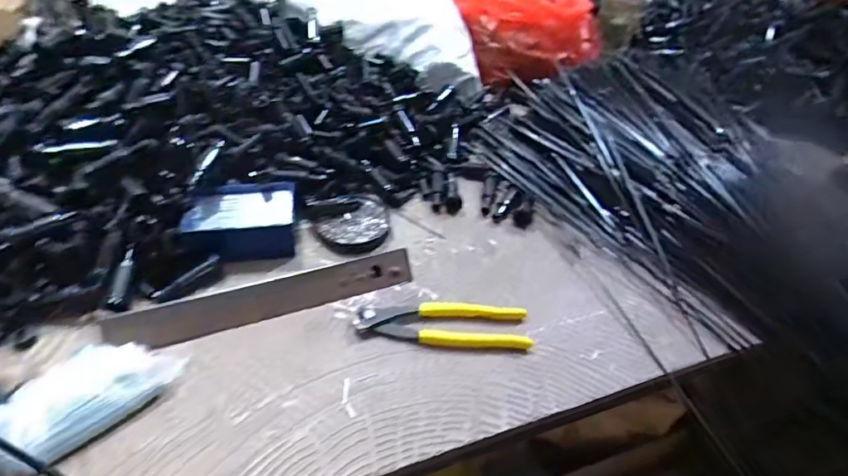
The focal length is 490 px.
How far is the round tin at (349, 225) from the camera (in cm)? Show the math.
Edge pixels: (309, 224), (390, 224)
True size across the line of sight ≈ 9.4 cm
Size in pixels = 390 − 309 = 81 px
Distance = focal length × true size / size in pixels = 490 × 9.4 / 81 = 56.9 cm
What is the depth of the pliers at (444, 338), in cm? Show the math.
Edge pixels: (355, 330), (531, 339)
True size across the line of sight ≈ 17.0 cm
Size in pixels = √((531 − 355)² + (339 − 330)²) = 176 px
Distance = focal length × true size / size in pixels = 490 × 17.0 / 176 = 47.3 cm
